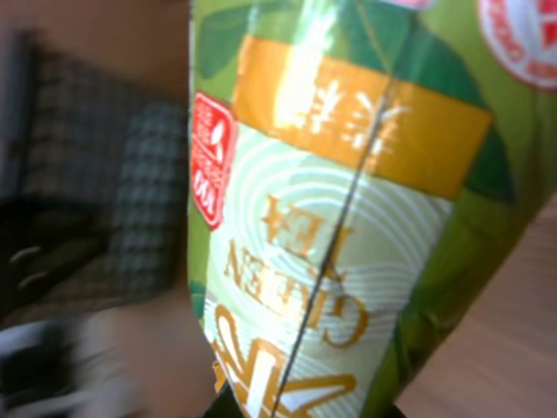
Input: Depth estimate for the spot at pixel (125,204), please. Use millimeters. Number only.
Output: 570
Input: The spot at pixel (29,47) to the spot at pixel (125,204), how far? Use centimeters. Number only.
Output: 22.6
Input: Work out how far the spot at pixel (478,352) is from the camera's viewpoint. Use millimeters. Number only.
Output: 290
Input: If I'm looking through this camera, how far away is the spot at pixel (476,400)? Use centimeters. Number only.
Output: 28.8
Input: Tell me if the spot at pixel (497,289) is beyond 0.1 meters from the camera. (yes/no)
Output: Yes
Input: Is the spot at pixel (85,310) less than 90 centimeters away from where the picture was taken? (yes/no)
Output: Yes
